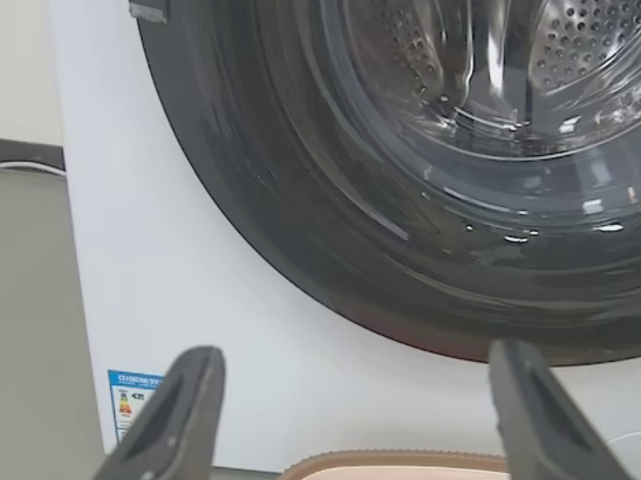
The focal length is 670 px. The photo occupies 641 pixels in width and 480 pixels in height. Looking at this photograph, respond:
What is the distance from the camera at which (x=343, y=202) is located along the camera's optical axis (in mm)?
481

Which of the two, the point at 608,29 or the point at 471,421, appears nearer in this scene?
the point at 608,29

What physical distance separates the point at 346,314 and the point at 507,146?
0.563 feet

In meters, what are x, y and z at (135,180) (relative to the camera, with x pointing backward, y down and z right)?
(-0.515, -0.043, -0.136)

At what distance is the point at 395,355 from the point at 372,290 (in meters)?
0.101

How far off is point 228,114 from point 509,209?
209mm

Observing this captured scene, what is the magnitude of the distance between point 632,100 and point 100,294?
43.9 cm

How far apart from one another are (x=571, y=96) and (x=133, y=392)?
44.7 centimetres

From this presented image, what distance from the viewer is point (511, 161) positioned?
1.616ft

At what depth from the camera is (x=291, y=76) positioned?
452 mm

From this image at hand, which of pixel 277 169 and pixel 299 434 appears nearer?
pixel 277 169

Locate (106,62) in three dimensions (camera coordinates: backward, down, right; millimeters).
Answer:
(-469, -116, -140)

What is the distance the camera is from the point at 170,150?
496mm

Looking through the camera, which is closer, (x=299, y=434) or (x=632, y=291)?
(x=632, y=291)

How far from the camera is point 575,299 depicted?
1.594 feet

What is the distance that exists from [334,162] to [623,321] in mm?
242

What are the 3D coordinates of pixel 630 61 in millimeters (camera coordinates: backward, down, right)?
(-460, -122, 210)

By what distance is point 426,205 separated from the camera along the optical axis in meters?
0.486

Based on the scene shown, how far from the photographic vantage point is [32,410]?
762mm

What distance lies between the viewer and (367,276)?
496mm

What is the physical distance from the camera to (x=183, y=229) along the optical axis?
532 millimetres
